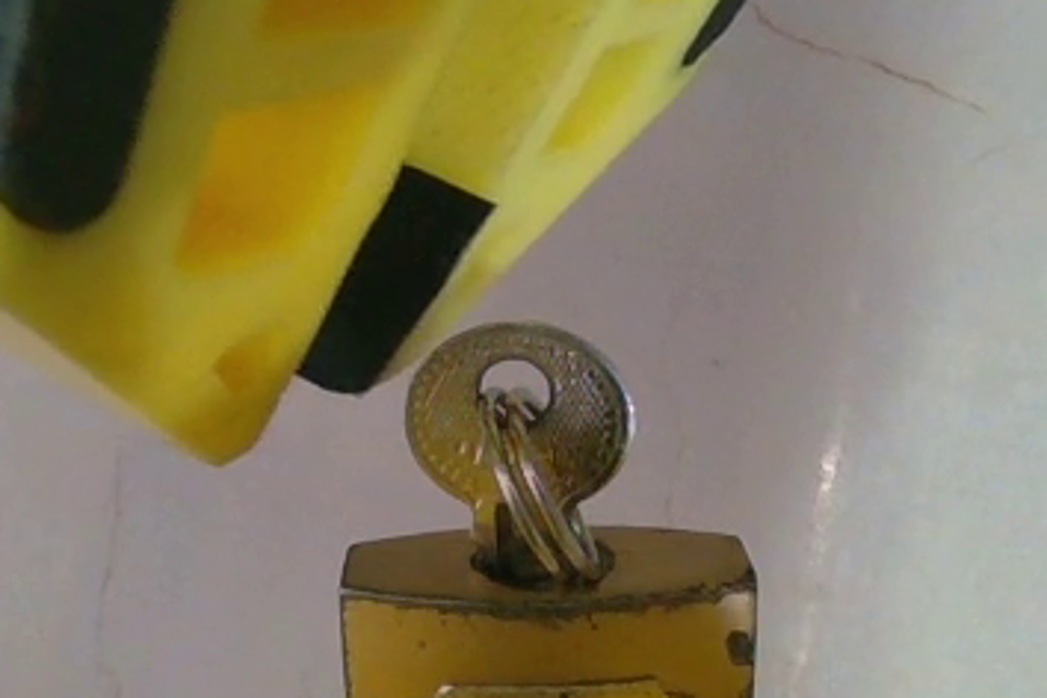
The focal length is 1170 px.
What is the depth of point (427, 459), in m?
0.088
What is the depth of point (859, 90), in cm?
24.1
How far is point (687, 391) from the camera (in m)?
0.245
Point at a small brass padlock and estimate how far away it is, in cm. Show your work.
Location: (548, 669)
Edges: (344, 615), (752, 615)
Span in pixels = 752 - 344 = 408 px
True span ≈ 2.9 cm
Depth = focal length × true span / span in pixels = 1170 × 2.9 / 408 = 8.3 cm
